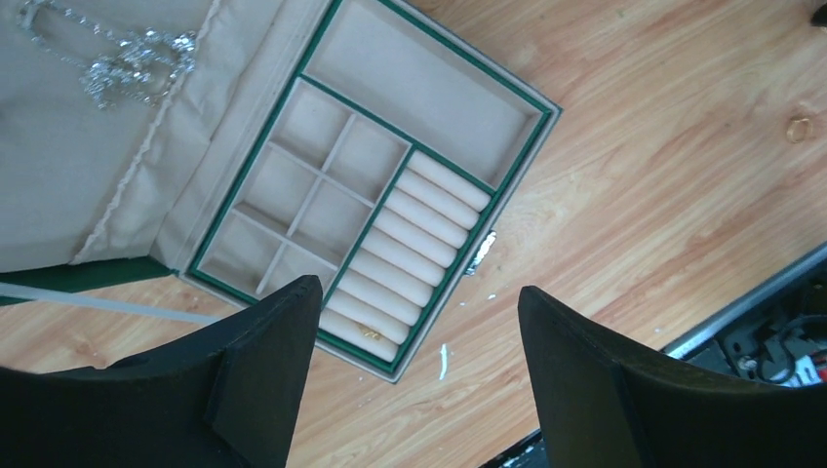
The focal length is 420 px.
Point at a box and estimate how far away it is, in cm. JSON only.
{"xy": [332, 158], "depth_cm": 27.6}
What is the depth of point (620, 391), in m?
0.07
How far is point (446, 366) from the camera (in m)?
0.37
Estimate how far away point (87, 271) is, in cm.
22.0
